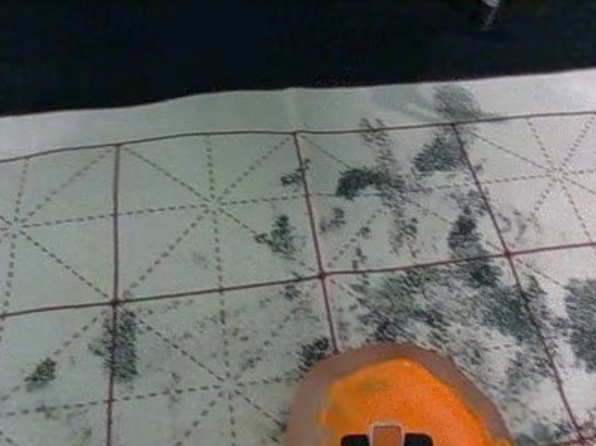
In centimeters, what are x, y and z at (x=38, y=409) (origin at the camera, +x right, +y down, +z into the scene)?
(-10.8, 7.8, 25.0)

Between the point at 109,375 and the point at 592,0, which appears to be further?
the point at 592,0

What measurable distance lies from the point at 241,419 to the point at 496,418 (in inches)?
4.18

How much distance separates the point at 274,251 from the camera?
0.298 metres

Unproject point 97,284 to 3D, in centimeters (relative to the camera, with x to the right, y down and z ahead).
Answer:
(-9.4, 2.9, 28.8)

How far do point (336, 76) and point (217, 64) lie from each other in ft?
0.247

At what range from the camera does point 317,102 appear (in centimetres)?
36.4

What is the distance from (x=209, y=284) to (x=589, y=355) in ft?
0.601

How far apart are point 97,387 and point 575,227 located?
0.251m

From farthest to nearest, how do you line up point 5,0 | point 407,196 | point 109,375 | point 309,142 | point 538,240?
point 5,0 → point 309,142 → point 407,196 → point 538,240 → point 109,375

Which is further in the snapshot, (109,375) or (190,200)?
(190,200)

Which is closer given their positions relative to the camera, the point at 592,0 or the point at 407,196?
the point at 407,196

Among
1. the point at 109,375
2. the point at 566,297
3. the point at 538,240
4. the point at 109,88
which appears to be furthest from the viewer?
the point at 109,88

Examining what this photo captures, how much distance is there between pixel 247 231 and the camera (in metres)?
0.305

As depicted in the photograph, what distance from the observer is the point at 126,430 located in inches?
9.61

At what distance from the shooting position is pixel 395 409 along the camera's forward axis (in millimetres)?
232

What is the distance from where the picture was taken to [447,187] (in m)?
0.325

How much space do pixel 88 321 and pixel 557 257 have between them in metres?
0.233

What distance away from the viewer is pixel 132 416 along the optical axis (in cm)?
24.7

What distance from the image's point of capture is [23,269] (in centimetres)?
29.3

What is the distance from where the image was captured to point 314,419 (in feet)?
0.760

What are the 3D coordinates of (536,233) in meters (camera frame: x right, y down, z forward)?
(0.128, 0.005, 0.304)

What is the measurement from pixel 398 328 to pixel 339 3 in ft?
0.845
